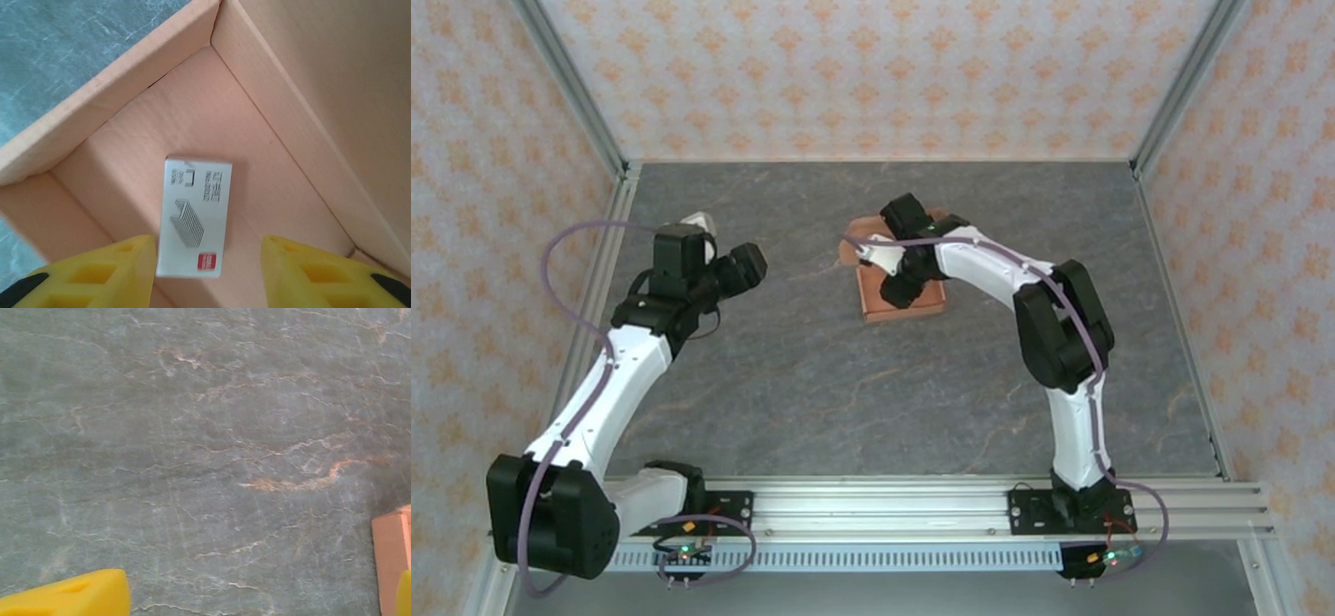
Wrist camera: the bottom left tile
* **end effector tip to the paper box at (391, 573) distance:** 25.9 centimetres
